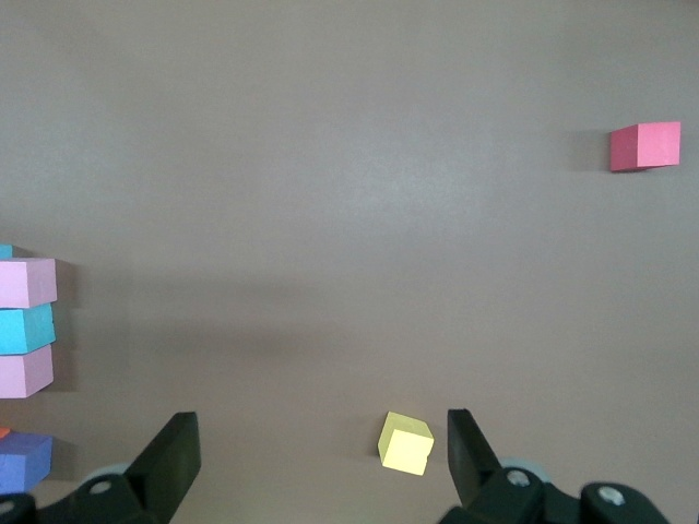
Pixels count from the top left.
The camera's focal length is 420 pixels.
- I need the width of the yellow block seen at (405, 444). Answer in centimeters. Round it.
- 8 cm
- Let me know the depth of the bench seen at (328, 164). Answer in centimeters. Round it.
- 62 cm
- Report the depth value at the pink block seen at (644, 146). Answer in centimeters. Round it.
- 58 cm
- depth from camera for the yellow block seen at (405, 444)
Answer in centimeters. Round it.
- 61 cm
